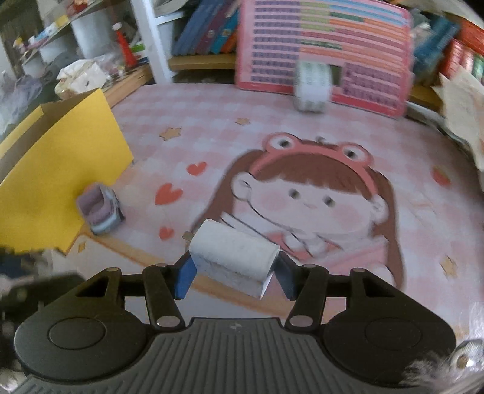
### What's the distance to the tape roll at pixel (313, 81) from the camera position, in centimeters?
Somewhere near 26.5 cm.

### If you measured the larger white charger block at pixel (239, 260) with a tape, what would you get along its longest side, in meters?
Around 0.047 m long.

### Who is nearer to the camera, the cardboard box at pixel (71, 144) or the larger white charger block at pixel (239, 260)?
It looks like the larger white charger block is nearer.

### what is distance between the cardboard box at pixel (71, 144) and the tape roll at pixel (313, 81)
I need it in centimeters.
It's about 31.4 cm.

